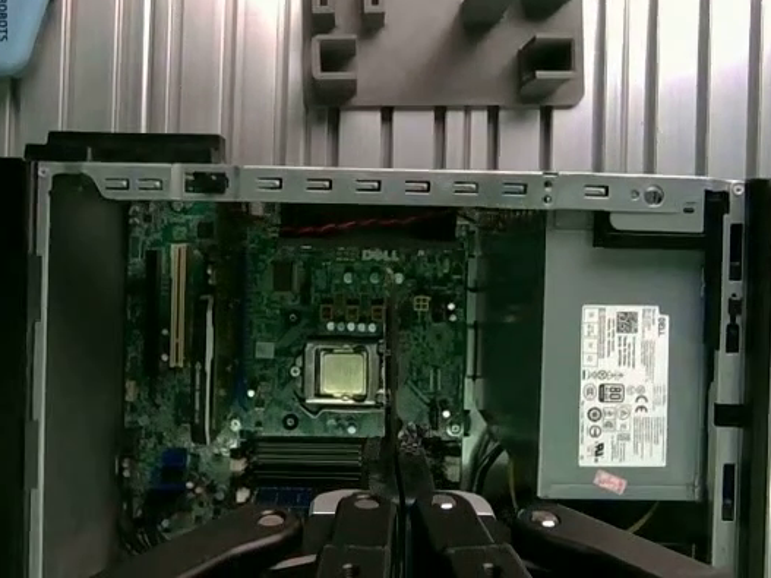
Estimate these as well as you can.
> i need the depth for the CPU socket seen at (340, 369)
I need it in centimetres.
Approx. 41 centimetres
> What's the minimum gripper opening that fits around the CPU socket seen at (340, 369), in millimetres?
Approx. 55 millimetres
